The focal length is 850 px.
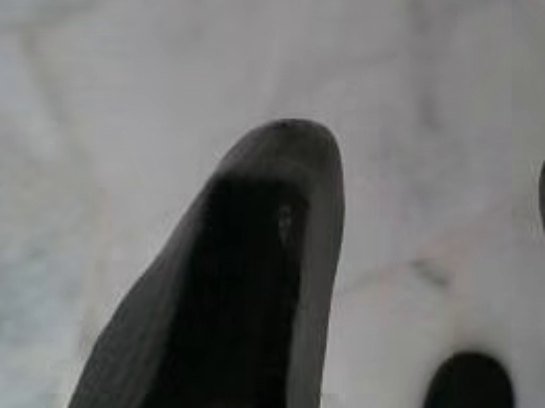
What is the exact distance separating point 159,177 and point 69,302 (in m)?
0.12

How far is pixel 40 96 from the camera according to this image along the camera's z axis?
74.7cm

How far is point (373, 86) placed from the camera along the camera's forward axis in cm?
70.7

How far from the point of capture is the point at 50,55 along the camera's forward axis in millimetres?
752

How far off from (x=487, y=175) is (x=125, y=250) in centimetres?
30.2

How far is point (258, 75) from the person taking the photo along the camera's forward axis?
721 millimetres

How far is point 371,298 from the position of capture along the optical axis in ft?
2.26

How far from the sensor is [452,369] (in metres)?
0.67

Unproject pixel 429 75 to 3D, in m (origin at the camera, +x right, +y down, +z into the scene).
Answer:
(0.132, -0.107, 0.702)

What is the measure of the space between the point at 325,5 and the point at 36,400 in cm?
39.6

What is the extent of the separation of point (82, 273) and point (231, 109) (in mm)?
179

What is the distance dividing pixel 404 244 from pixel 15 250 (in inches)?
12.51

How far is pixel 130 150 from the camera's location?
0.73 m

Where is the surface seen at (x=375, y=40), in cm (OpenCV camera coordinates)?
(8.8, -13.9, 71.3)

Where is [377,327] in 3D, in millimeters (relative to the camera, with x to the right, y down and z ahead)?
(85, 98, 687)

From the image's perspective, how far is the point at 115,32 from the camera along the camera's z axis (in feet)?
2.45

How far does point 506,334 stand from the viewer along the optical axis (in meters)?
0.67
